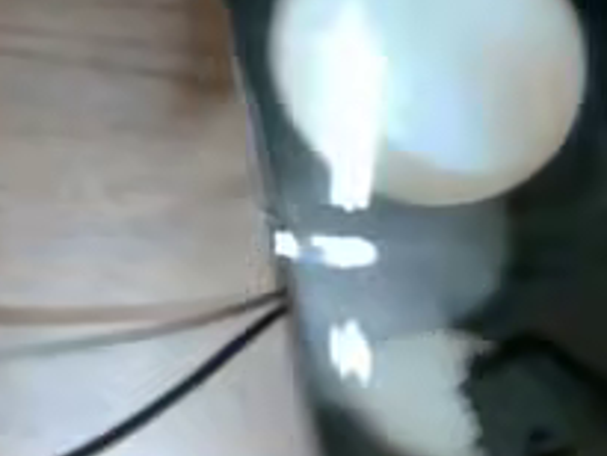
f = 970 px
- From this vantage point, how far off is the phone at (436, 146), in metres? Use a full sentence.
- The phone at (436, 146) has a depth from the camera of 0.179 metres.
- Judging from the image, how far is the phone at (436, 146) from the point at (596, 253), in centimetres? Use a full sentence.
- The phone at (436, 146) and the point at (596, 253) are 3.7 centimetres apart.
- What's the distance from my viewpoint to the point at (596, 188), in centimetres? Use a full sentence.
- The estimated depth of the point at (596, 188) from the camera is 18.0 centimetres.
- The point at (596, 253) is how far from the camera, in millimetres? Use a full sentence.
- The distance from the camera to the point at (596, 253) is 187 millimetres.
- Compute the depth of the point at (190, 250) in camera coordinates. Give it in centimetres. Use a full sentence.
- Measured from the camera, the point at (190, 250) is 26.1 centimetres away.
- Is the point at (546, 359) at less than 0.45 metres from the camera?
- Yes
